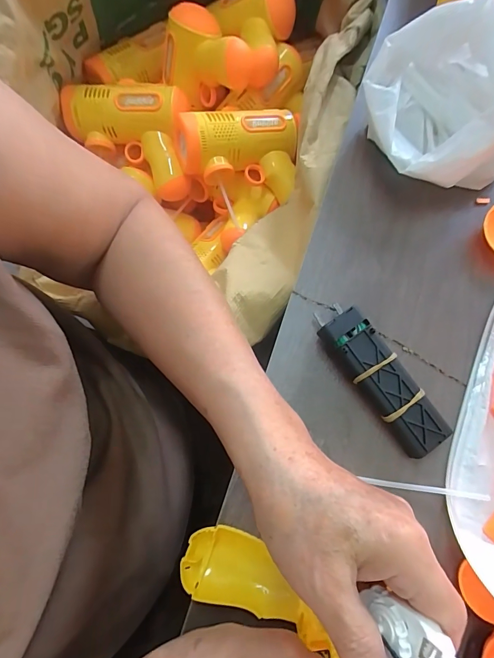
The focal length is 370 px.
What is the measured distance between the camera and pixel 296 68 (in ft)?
1.568

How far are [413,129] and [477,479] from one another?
272mm

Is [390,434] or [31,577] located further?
[390,434]

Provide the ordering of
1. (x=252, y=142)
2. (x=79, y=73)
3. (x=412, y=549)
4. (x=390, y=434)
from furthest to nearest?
1. (x=79, y=73)
2. (x=252, y=142)
3. (x=390, y=434)
4. (x=412, y=549)

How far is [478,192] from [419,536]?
289 millimetres

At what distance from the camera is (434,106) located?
0.311 meters

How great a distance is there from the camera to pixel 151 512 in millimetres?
279

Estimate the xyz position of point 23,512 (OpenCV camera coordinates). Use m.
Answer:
(-0.100, 0.083, 0.168)

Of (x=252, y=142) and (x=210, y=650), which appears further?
(x=252, y=142)

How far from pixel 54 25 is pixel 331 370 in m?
0.456

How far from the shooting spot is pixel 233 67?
43.6 cm

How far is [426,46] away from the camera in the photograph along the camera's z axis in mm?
309

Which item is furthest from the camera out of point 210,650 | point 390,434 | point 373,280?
point 373,280

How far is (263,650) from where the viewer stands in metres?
0.170

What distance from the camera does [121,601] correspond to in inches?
10.03

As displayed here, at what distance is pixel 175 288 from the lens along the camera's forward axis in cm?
22.6

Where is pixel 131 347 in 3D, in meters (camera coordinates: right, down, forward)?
(-0.100, 0.018, 0.336)

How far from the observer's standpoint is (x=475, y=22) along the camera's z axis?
11.42 inches

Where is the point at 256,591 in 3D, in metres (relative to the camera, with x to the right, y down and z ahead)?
(0.006, 0.158, 0.212)

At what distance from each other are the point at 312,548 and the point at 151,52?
58.0cm

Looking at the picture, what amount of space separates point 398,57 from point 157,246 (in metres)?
0.250

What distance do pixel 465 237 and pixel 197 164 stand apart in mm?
281
